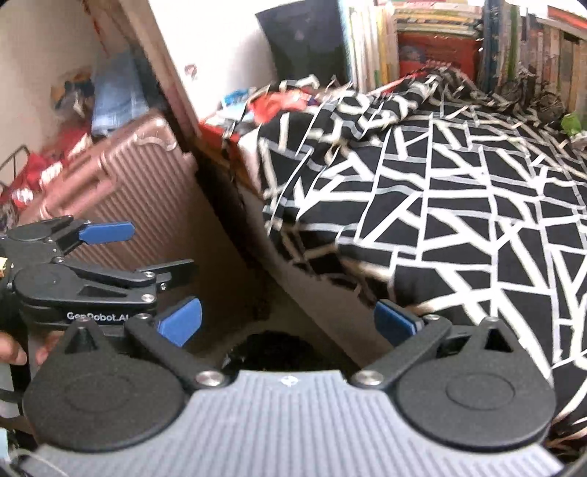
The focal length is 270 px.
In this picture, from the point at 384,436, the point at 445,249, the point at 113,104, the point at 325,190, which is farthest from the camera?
the point at 113,104

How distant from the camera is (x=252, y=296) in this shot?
88.8cm

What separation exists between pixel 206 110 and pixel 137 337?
1.945 ft

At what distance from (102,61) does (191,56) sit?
585 millimetres

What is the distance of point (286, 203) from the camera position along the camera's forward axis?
0.344 m

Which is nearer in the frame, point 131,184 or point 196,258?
point 131,184

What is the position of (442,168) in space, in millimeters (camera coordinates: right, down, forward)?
(205, -90, 322)

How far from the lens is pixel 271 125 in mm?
348

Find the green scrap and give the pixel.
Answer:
(572, 123)

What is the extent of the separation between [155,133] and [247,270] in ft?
1.595

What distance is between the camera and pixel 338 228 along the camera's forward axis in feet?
0.969

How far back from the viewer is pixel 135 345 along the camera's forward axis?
0.069m

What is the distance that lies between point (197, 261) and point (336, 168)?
473 millimetres

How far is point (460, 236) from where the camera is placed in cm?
24.5

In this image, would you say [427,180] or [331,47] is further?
[331,47]

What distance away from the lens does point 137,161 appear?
0.475m

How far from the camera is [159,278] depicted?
0.149 meters

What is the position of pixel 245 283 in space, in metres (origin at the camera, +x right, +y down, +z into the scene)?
(-0.143, 0.150, 0.839)
